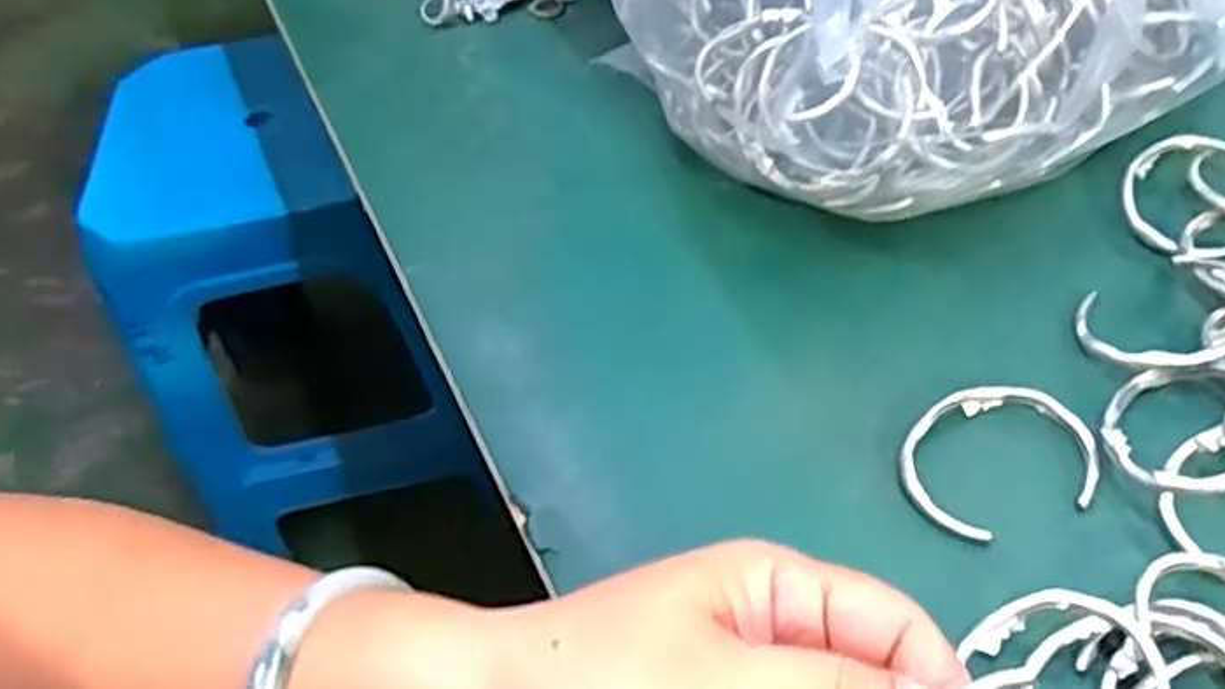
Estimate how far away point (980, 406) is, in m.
0.34
